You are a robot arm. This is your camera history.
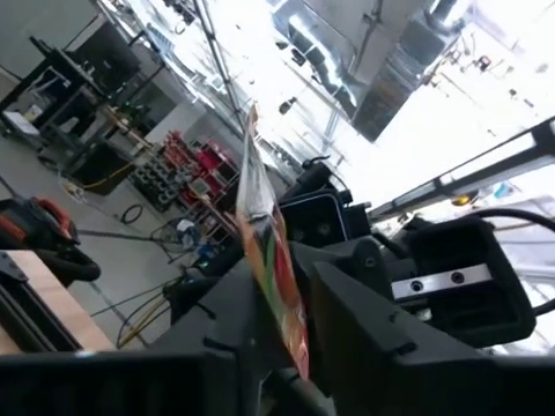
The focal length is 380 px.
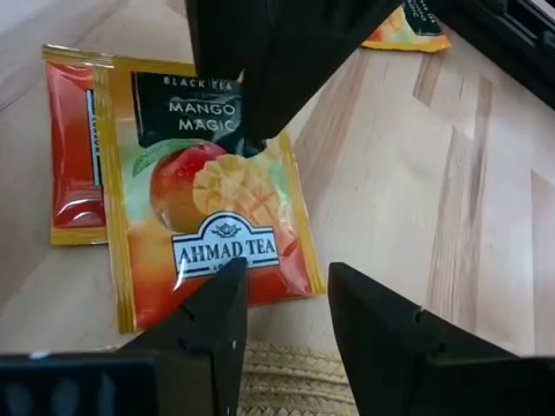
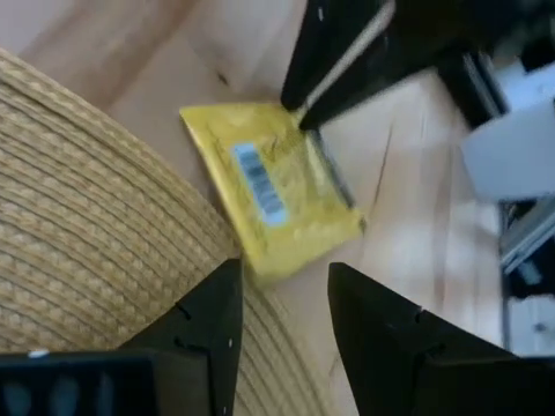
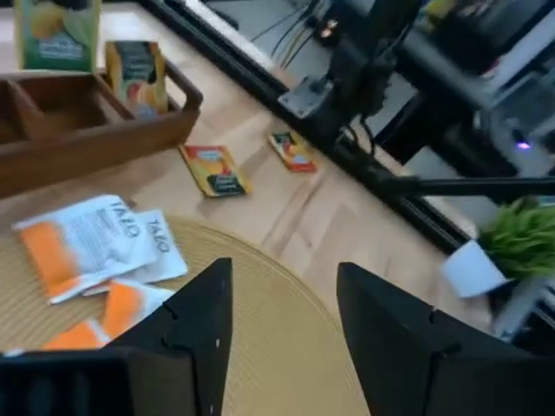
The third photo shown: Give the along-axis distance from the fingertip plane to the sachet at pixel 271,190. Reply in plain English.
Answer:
The approach-axis offset between the TCP and the sachet at pixel 271,190 is 3.7 cm.
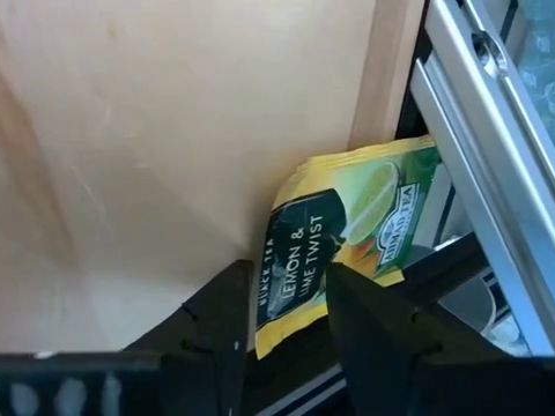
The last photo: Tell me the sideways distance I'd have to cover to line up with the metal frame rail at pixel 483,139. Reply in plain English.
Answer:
The lateral offset of the metal frame rail at pixel 483,139 from the gripper fingertips is 5.2 cm right.
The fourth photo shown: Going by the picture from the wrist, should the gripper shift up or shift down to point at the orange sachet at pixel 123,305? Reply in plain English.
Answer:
For the fingers to point right at the orange sachet at pixel 123,305, the wrist-cam view says move down.
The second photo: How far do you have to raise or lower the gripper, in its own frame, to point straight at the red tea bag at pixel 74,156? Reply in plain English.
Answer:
The up/down offset of the red tea bag at pixel 74,156 from the tool axis, in the gripper's frame, is 3.4 cm up.
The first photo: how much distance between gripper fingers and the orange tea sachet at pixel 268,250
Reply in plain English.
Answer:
From the end effector fingertips to the orange tea sachet at pixel 268,250 it is 1.1 cm.
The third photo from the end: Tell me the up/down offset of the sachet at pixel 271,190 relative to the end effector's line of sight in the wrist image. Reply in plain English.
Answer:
Aligning the fingers with the sachet at pixel 271,190, as seen in the wrist camera, takes a vertical move of 1.5 cm up.
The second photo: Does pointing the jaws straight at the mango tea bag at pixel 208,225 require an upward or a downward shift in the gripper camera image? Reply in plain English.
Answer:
In my own camera frame, to point at the mango tea bag at pixel 208,225 I have to go up.
